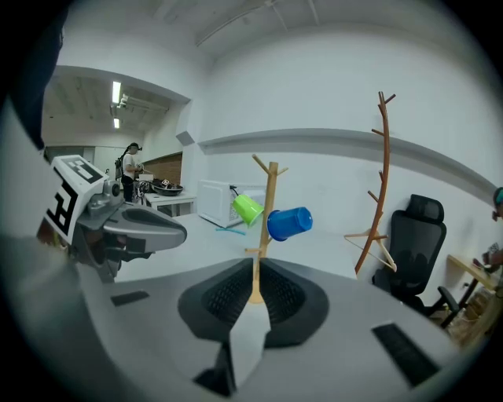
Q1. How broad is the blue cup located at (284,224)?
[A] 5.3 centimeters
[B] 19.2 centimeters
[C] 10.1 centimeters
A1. [A]

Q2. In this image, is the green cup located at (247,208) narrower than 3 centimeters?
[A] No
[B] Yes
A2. [A]

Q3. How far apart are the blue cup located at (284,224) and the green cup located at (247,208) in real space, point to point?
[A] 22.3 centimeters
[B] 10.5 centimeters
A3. [B]

